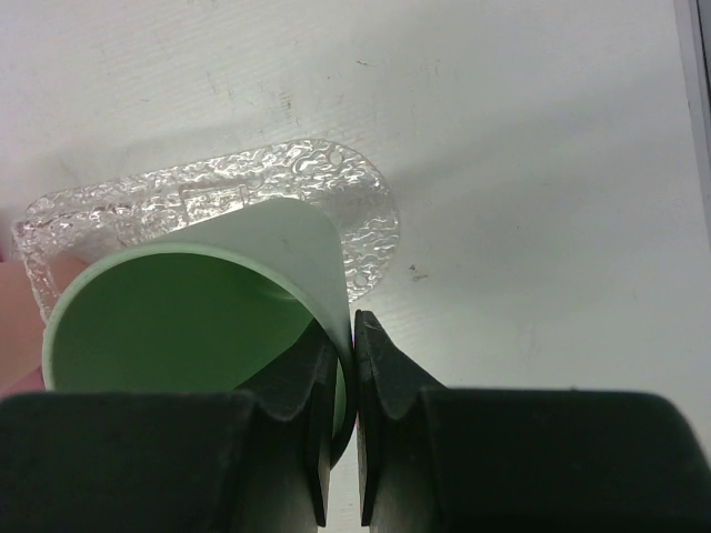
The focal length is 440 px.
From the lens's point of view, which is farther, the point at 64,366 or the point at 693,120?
the point at 693,120

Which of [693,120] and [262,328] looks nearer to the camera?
[262,328]

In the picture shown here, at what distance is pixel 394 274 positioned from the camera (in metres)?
0.299

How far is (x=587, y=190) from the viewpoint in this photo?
0.895ft

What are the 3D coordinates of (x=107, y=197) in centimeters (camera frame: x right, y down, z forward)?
(-17.5, -4.8, 30.9)

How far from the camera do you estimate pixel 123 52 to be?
287mm

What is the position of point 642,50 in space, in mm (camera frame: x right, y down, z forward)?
(169, -125, 252)

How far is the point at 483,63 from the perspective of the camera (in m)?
0.264

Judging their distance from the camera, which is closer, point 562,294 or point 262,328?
point 262,328

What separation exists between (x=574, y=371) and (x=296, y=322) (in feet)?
0.678

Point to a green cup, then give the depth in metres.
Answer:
(190, 322), 0.174 metres

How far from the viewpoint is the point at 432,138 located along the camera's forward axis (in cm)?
27.7

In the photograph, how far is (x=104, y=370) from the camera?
13.7 cm

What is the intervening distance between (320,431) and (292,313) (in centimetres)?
14.3

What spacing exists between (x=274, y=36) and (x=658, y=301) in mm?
301

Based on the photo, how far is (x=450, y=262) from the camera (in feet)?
0.962

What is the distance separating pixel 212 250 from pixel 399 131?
0.201m

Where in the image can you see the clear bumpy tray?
(223, 194)

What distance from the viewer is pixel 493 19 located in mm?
258
